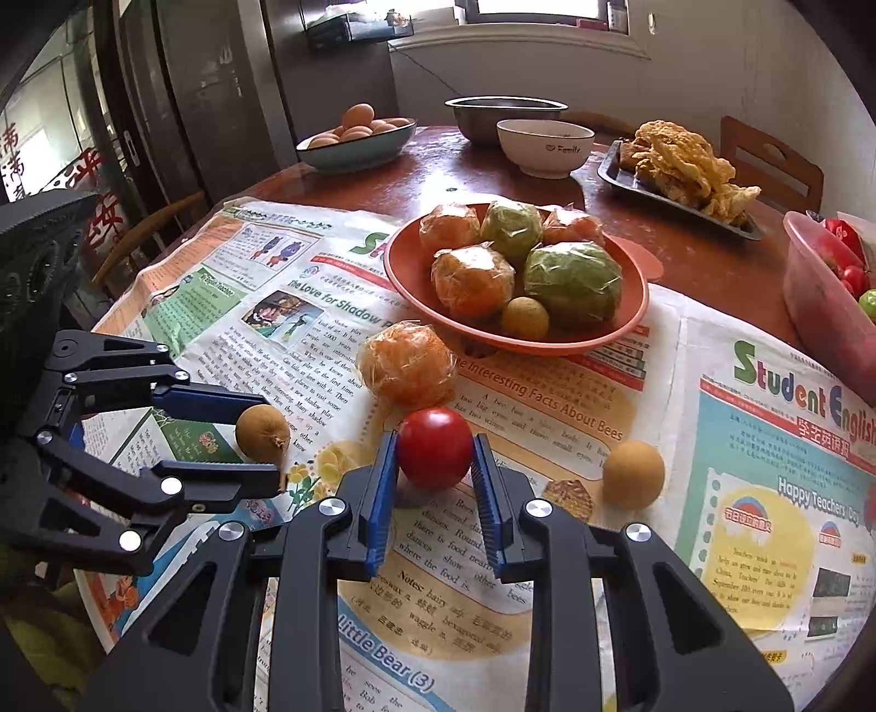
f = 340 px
Q1. I'd like to know which is nearer the camera: the red tomato at pixel (436, 447) or the white bowl at pixel (545, 144). Format: JSON
A1. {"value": "red tomato"}

Q2. The red tomato at pixel (436, 447) — how wide is it in reality? Report lengths in cm. Format: JSON
A2. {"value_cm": 2.7}

Q3. So how far away from us is the steel bowl at pixel (504, 115) in this picture? Report lengths in cm. Format: JSON
A3. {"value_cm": 34.9}

